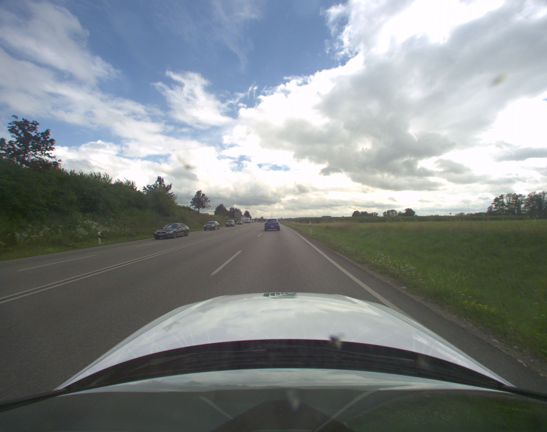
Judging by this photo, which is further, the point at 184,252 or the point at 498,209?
the point at 184,252

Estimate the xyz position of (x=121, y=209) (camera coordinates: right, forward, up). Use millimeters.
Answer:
(-20632, 26998, 683)

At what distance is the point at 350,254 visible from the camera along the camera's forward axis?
7.91 meters

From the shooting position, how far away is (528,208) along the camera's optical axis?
16.7 ft

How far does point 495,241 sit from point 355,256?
378 centimetres

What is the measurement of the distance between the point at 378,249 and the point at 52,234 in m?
22.6

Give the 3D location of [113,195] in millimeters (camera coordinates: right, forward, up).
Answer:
(-19613, 24494, 2332)

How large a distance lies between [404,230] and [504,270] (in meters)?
5.07

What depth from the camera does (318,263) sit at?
6430mm

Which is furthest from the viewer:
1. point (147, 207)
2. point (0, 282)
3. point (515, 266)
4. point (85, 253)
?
point (147, 207)

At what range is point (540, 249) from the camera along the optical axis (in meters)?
4.72

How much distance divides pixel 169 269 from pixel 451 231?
9.62 m

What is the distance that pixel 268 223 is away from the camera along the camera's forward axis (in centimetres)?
2425

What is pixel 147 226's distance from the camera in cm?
2730

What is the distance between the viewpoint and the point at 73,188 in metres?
20.0

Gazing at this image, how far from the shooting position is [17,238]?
1343 centimetres

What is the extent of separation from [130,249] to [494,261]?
1588 cm

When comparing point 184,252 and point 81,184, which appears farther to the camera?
point 81,184

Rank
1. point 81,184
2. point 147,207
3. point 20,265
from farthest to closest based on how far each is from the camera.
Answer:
1. point 147,207
2. point 81,184
3. point 20,265

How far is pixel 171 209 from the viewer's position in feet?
118

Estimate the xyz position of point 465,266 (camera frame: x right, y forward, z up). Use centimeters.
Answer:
(501, 546, -136)

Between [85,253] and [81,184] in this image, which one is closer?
[85,253]

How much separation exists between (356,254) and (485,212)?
396cm
